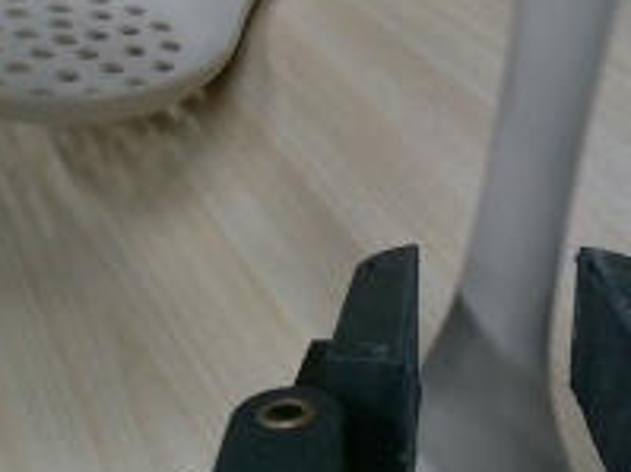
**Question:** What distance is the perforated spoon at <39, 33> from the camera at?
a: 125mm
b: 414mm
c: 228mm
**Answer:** c

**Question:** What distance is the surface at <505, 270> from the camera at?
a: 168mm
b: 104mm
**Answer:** a

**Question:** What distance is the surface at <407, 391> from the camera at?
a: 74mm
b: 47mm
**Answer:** a

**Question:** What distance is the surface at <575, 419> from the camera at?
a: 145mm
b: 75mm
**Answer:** a

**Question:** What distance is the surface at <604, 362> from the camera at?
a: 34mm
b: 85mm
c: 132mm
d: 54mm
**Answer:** b

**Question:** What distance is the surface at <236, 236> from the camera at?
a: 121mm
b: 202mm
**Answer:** b

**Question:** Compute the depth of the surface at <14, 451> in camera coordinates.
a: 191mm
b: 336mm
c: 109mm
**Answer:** a

